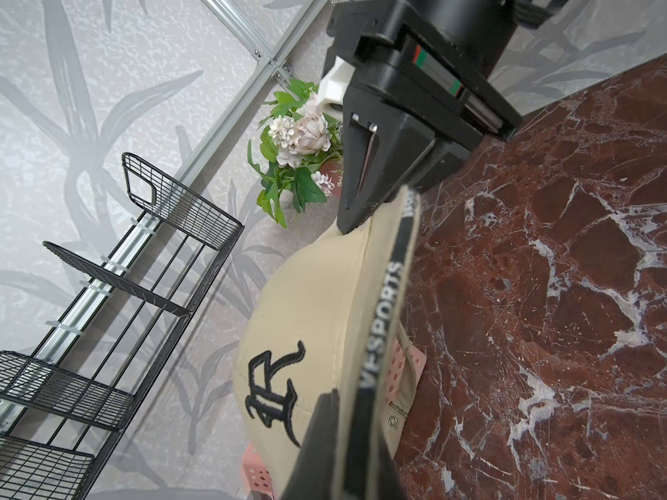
> Ranking the objects by how close they appear to the image's bottom edge, closest first, does the brim near 377,304 rank above the logo near 272,405?
No
> Would it be incorrect to say the logo near 272,405 sits farther from the lens than the brim near 377,304?
No
> From the camera's viewpoint, should the logo near 272,405 be moved left or right to close the sideways gap to the brim near 377,304?
Right
> With x increasing rightward in the image, would sorting the list [the logo near 272,405, the brim near 377,304] by ascending x leave it unchanged?
Yes
> Would the logo near 272,405 need a longer hook than the brim near 377,304 to pull it in to the camera?
Yes
